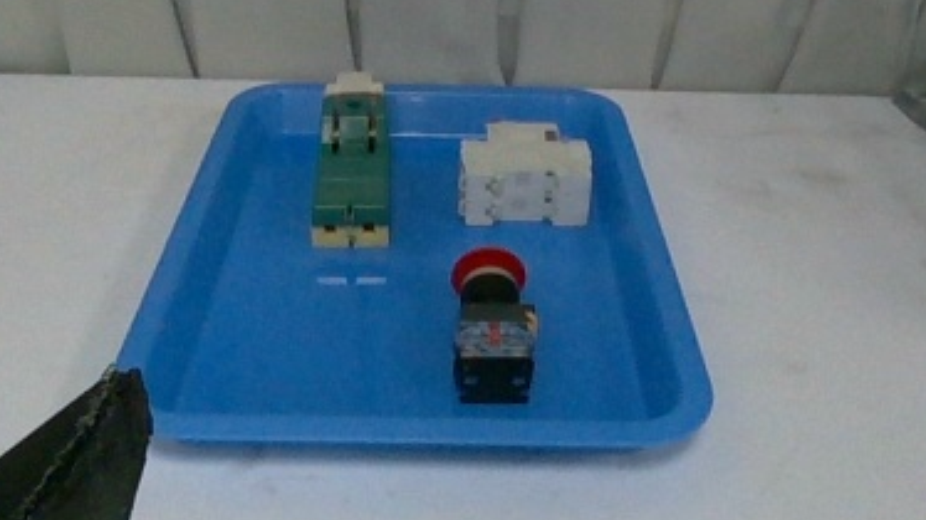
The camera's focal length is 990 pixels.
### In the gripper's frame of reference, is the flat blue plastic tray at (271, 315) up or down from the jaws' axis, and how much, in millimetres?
down: 248 millimetres

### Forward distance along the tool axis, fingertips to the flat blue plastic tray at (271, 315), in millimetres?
about 330 millimetres

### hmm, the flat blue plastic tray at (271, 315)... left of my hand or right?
left

